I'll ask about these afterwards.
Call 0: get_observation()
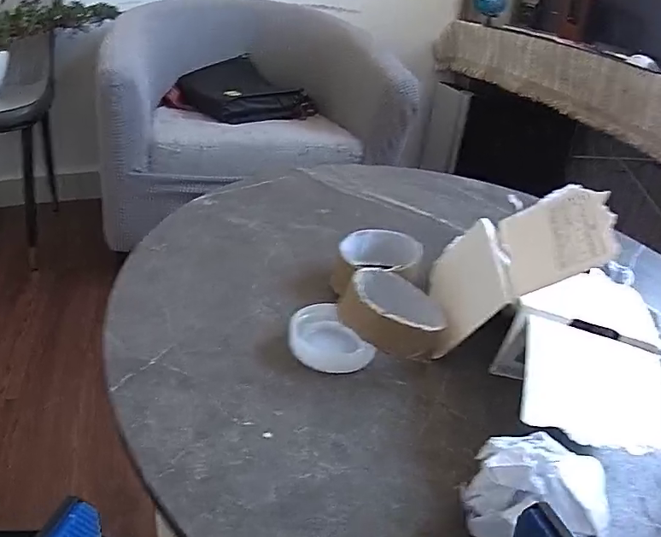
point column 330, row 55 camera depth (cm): 133
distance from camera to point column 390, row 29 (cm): 167
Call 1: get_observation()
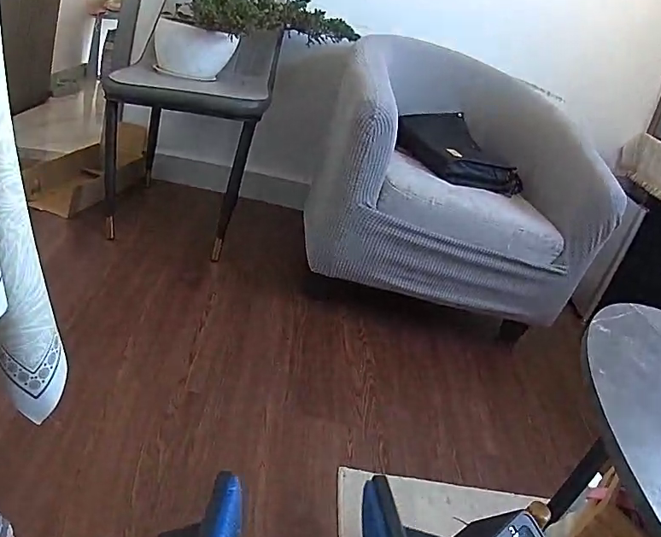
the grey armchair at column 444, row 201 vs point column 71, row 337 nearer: point column 71, row 337
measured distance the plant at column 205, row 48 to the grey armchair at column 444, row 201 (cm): 70
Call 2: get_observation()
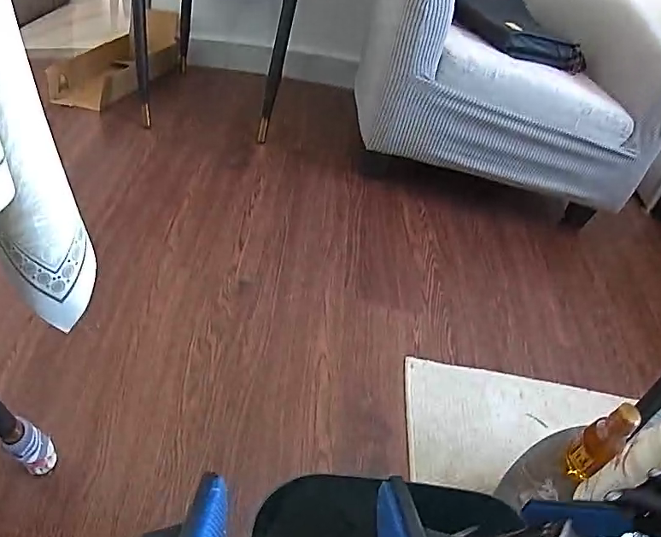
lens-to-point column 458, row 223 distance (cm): 118
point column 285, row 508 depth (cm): 37
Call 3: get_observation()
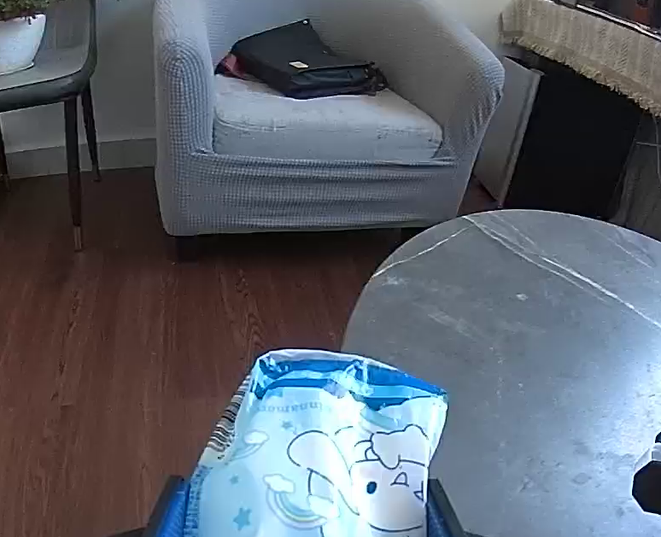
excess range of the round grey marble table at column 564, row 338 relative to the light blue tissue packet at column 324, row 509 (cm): 19
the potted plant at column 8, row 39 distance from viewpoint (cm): 96
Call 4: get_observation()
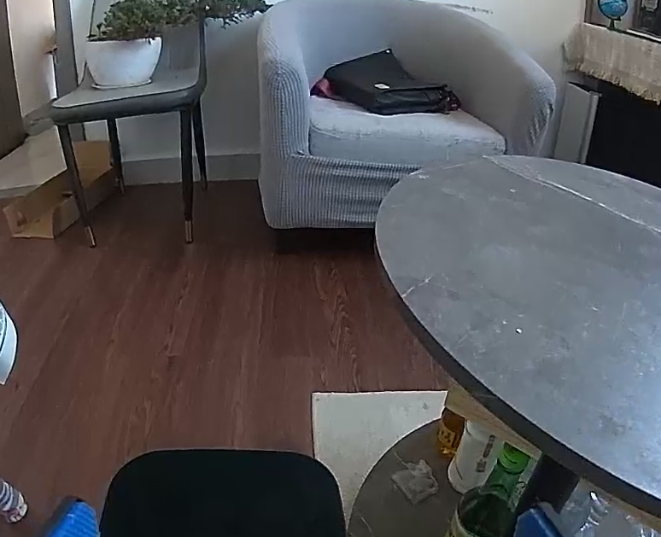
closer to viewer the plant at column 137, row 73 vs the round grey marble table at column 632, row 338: round grey marble table
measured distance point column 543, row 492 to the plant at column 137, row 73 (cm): 144
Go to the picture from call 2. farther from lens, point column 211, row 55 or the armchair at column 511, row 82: point column 211, row 55
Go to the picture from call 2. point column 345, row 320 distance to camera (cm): 88
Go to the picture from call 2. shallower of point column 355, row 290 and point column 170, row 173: point column 355, row 290
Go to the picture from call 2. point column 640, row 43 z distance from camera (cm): 102
